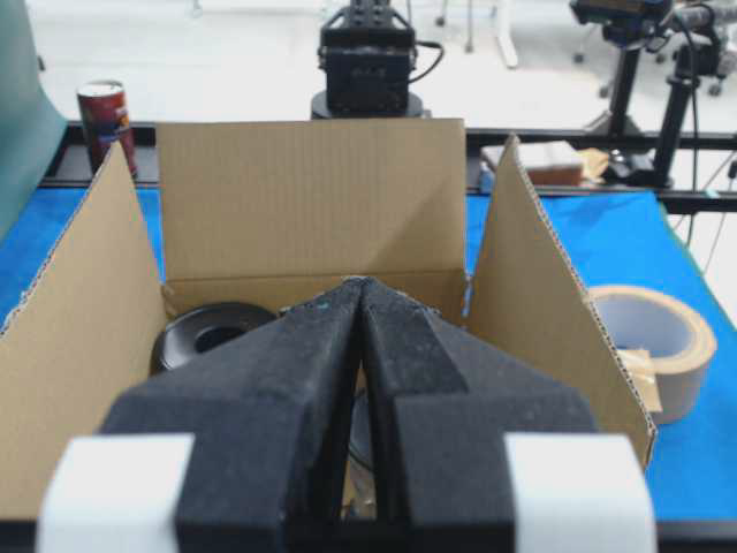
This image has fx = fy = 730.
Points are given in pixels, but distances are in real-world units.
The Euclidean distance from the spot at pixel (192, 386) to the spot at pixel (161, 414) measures 0.7 centimetres.
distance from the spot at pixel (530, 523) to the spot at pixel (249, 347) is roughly 4.8 centimetres
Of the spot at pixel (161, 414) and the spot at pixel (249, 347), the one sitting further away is the spot at pixel (249, 347).
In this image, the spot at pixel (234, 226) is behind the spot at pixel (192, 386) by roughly 42.8 centimetres.
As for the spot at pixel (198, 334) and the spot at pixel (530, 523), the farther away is the spot at pixel (198, 334).
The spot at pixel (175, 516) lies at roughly 6.2 centimetres from the camera.
